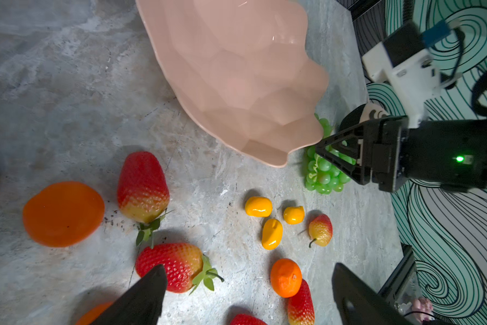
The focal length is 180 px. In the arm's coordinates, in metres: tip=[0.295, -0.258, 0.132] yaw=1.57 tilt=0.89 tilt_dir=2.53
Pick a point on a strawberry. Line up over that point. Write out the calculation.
Strawberry: at (170, 266)
Spot straight below the gripper: (189, 243)
Error right in the image ≈ -0.017 m
Error up in the image ≈ -0.015 m
Image right, in the arm's axes = (cos(yaw), sin(yaw)) = (cos(1.57), sin(1.57)) = (0.001, 1.000)
Image up, in the arm's axes = (-sin(yaw), cos(yaw)) = (-1.000, 0.001)
Move = error right × image right + error up × image up = -0.017 × (0.001, 1.000) + (-0.015) × (-1.000, 0.001) = (0.015, -0.017) m
New position = tip + move = (0.295, -0.258) + (0.015, -0.017) = (0.310, -0.275) m
Length of the move = √(0.015² + (-0.017)²) = 0.023 m
Lined up to begin with (within 0.02 m)? 0.023 ≥ 0.02, so no
